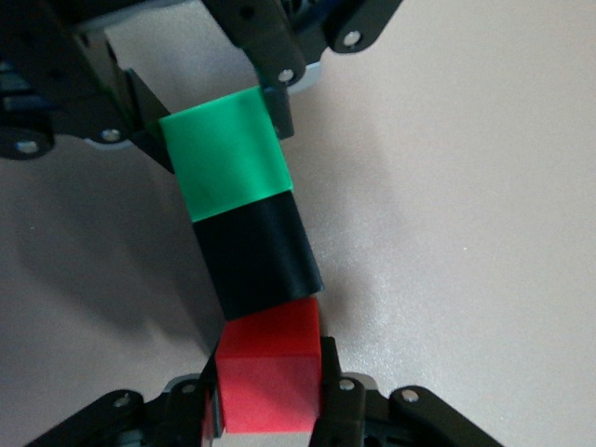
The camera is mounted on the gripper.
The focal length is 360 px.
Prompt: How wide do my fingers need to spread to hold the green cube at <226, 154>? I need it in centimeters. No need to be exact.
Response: It's about 4 cm across.

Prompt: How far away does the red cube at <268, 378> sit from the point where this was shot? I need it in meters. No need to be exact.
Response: It's 0.12 m away.

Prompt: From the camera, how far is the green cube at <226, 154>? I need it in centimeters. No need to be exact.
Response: 12 cm or so.

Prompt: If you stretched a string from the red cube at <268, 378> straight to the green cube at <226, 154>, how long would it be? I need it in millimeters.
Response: 77 mm or so.

